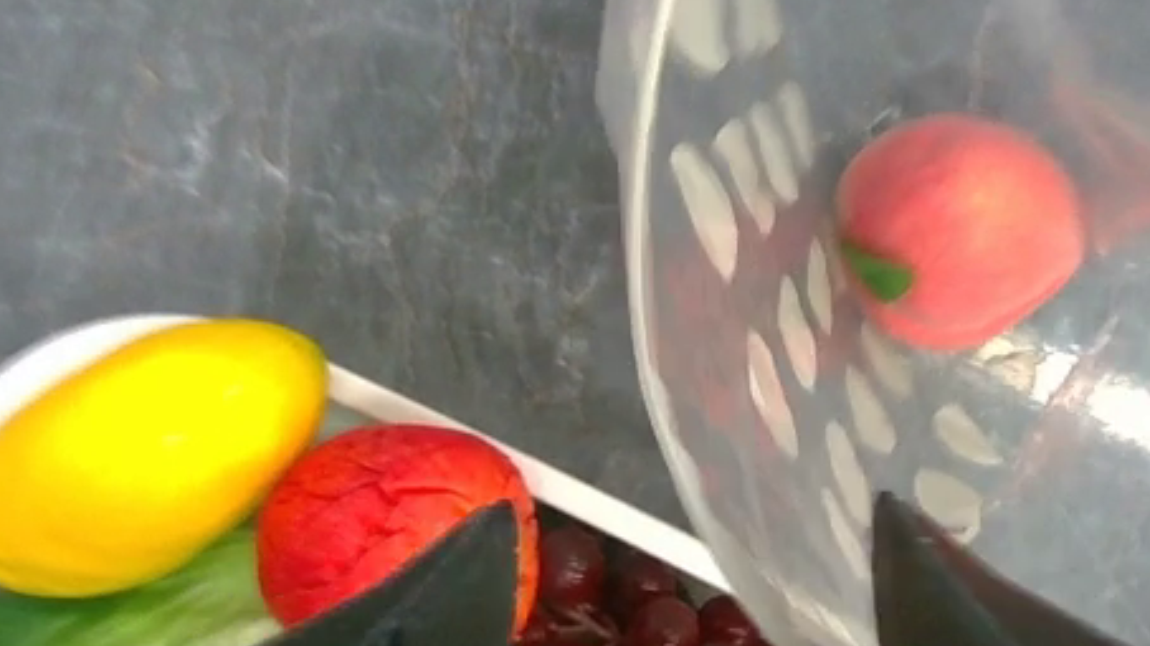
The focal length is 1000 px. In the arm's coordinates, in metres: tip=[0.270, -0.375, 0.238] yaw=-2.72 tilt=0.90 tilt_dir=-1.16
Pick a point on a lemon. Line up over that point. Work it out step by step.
Lemon: at (145, 457)
Spot straight below the gripper: (687, 460)
Error right in the picture: about -0.128 m
Error up in the picture: about 0.007 m
Picture right, in the arm's axes = (cos(yaw), sin(yaw)) = (cos(-2.72), sin(-2.72)) = (-0.912, -0.409)
Picture up, in the arm's axes = (-sin(yaw), cos(yaw)) = (0.409, -0.912)
Move = error right * picture right + error up * picture up = -0.128 * (-0.912, -0.409) + 0.007 * (0.409, -0.912) = (0.120, 0.046) m
New position = tip + move = (0.270, -0.375) + (0.120, 0.046) = (0.390, -0.329) m
Length of the move = sqrt(0.120^2 + 0.046^2) = 0.129 m
Lined up already (within 0.02 m)? 0.129 >= 0.02, so no
